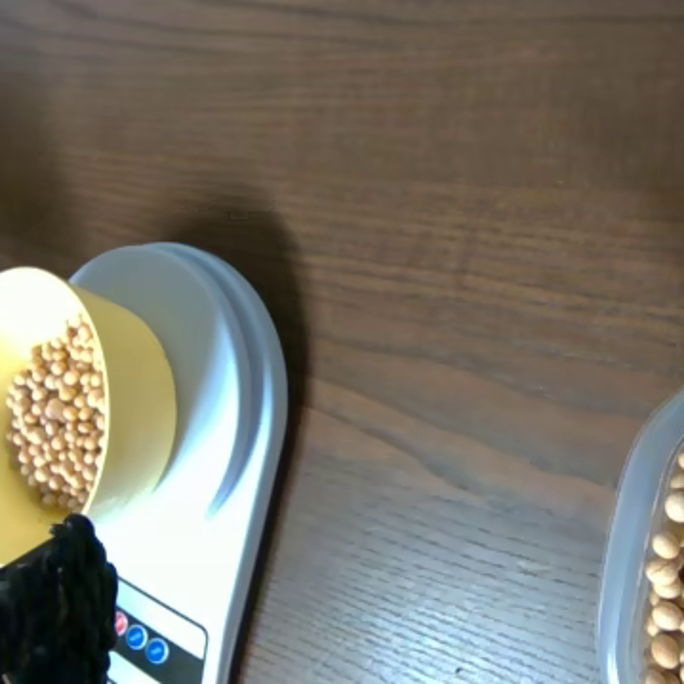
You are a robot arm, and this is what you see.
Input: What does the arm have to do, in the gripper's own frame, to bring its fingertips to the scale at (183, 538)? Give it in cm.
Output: Left 9.6 cm, down 12.6 cm and forward 14.2 cm.
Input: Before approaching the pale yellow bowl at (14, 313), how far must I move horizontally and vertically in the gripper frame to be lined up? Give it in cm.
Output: Left 16.9 cm and down 3.1 cm.
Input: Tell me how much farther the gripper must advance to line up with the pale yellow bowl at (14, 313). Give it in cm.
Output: 17.6 cm.
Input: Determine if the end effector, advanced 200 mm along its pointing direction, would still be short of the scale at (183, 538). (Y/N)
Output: N.
